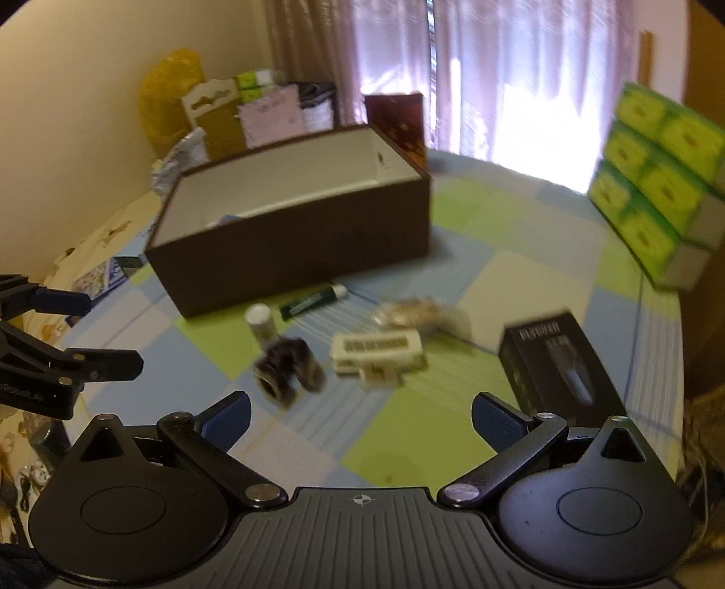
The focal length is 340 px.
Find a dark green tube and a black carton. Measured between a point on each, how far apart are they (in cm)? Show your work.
Dark green tube: at (313, 299), depth ≈ 38.5 cm
Black carton: at (558, 367), depth ≈ 24.8 cm
Difference in the image plane ≈ 22.8 cm
Depth difference = 38.5 − 24.8 = 13.7 cm
Distance = √(difference in the image plane² + depth difference²) = √(22.8² + 13.7²) = 26.6 cm
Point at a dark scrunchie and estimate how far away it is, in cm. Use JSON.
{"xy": [290, 367], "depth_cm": 31.3}
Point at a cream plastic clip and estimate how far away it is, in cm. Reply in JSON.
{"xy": [376, 351], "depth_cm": 30.6}
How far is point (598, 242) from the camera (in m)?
0.415
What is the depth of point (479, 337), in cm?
33.3
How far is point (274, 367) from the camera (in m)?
0.298
